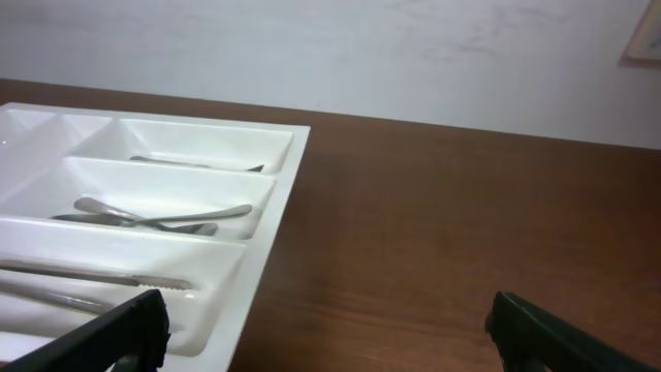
What's the distance to the metal utensil near (x=22, y=267) from the camera position? [m] 0.302
How far do the fingertips need to slide left or right to match up with the metal utensil near (x=22, y=267)? [m] Positive means right. -0.278
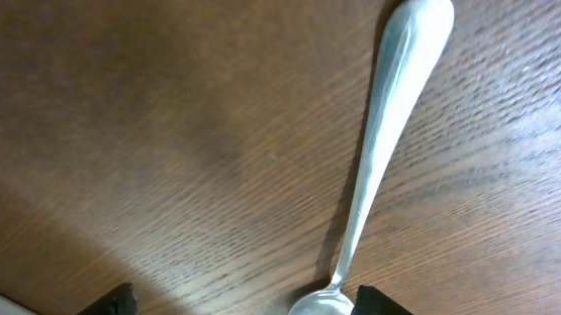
What's the distance to the shiny handle near (x=422, y=20) from the camera position? [m] 0.095
How far do the fingertips need to slide left or right to match up with the shiny handle near (x=422, y=20)? [m] Positive means right. +0.052
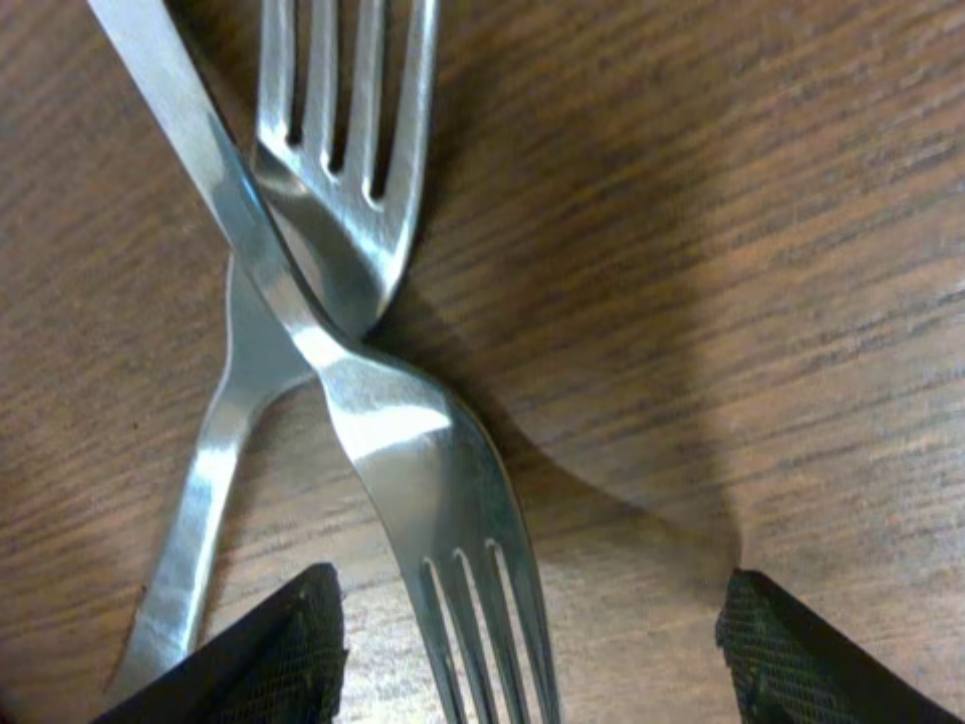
What's the distance to the metal utensil near (x=409, y=431) from the camera position? [m] 0.100
How far do the fingertips need to slide left or right to match up with the metal utensil near (x=409, y=431)? [m] Count right as positive. -0.019
